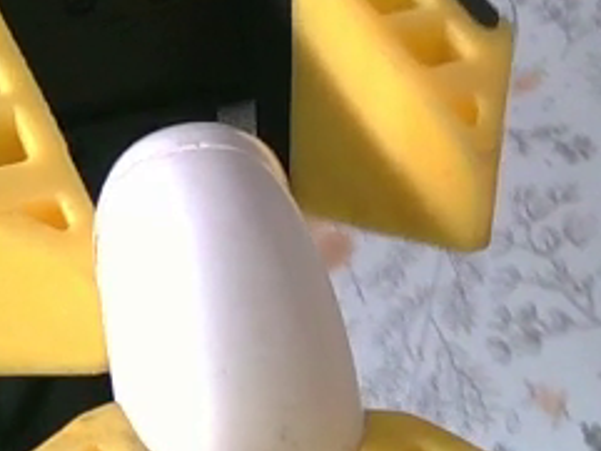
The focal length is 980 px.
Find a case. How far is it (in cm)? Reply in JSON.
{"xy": [213, 352], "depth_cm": 7.8}
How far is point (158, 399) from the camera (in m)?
0.080
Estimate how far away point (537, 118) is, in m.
0.516
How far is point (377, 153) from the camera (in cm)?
16.2
